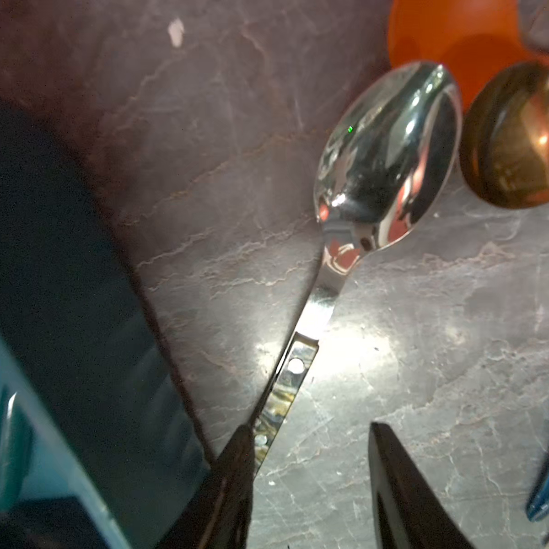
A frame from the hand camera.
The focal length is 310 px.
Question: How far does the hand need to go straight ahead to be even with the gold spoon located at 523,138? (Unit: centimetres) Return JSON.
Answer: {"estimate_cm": 4}

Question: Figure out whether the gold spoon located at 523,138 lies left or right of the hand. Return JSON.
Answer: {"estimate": "right"}

